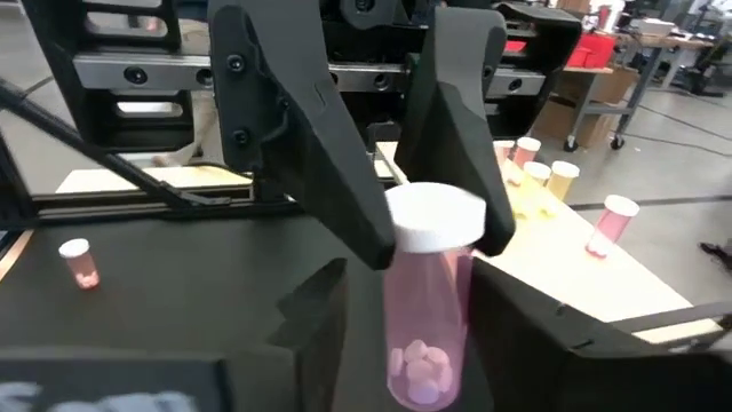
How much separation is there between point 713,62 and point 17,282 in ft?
23.237

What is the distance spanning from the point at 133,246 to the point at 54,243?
10.9 centimetres

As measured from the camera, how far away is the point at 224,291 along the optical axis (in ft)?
1.585

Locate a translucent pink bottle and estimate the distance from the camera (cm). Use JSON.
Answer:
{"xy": [429, 303], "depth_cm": 9.3}

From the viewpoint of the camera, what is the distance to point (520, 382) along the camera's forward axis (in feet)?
0.236

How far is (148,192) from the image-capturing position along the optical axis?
570 millimetres

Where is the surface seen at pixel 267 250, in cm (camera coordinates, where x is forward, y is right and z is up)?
(55.9, -15.2, -6.4)

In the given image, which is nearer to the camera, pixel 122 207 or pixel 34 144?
pixel 122 207

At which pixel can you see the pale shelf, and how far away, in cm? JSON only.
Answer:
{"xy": [572, 285], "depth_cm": 34.3}

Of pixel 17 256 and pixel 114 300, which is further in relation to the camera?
pixel 17 256

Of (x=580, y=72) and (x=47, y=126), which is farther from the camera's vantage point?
(x=580, y=72)

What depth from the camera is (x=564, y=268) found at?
363mm

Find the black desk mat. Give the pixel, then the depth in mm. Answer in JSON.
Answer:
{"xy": [170, 299], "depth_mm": 464}

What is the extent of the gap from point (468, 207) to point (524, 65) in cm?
11.5

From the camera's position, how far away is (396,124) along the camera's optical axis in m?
0.168

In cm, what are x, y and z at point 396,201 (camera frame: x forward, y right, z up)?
(8.9, 0.7, 0.1)

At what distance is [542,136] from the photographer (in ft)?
11.492

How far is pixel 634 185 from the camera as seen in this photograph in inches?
113.89

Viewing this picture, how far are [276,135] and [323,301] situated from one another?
70mm

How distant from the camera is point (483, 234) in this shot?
93mm
